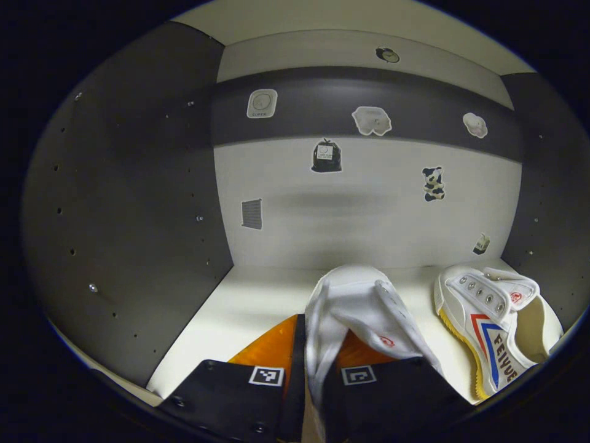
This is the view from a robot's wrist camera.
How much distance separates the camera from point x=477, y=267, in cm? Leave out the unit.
21.5

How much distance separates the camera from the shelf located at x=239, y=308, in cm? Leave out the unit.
21.1

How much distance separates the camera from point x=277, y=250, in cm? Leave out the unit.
28.1

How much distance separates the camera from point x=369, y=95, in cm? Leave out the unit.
17.2

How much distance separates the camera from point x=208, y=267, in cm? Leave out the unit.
23.1

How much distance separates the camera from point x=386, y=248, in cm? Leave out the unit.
25.0

